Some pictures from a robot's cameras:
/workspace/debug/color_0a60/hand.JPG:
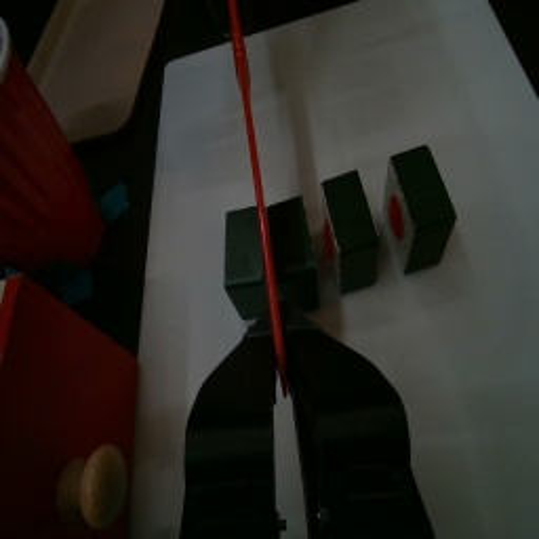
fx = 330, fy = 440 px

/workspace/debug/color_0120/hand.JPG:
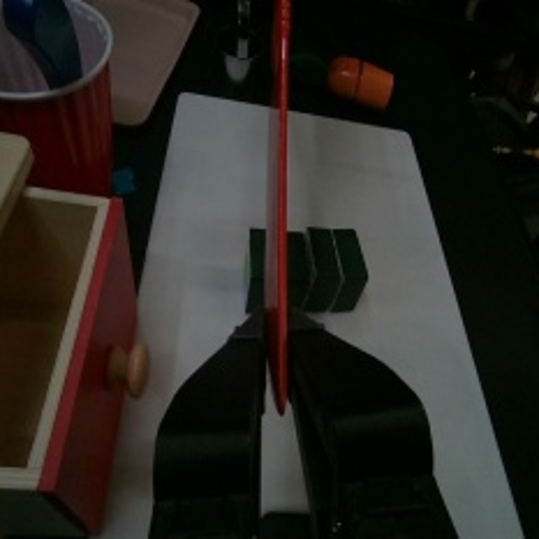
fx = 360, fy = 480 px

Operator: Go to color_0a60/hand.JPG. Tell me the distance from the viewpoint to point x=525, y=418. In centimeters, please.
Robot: 15 cm
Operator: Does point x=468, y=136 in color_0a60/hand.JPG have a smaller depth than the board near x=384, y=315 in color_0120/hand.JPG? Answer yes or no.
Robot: yes
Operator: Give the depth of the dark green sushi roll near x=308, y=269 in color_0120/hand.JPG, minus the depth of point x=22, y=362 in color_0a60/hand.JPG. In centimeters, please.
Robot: 15 cm
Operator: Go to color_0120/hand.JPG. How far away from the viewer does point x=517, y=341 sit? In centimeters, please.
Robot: 31 cm
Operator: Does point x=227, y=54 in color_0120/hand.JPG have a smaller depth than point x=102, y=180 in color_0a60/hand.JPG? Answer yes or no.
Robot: no
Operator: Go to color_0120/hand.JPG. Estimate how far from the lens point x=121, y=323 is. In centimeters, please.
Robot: 22 cm
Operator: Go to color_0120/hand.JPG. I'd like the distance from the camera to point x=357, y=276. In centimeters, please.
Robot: 27 cm
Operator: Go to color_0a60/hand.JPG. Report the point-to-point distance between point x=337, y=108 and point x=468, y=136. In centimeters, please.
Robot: 9 cm
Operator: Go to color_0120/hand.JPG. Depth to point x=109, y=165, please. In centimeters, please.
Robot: 30 cm
